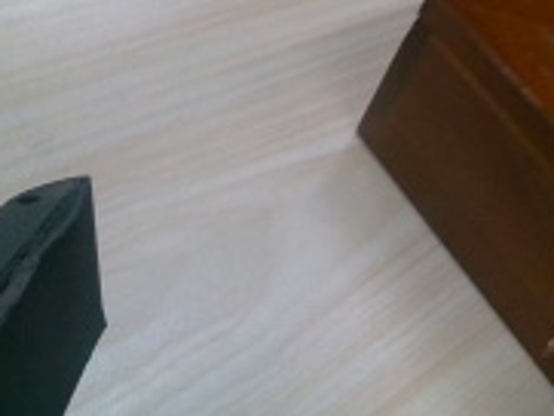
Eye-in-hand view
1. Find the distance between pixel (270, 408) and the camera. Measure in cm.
~16.6 cm
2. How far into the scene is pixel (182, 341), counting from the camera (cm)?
~16.9 cm
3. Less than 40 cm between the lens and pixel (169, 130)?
yes
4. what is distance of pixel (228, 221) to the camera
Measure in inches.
~7.4 in
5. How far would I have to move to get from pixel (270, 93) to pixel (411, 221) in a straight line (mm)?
~61 mm
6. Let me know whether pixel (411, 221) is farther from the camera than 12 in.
no
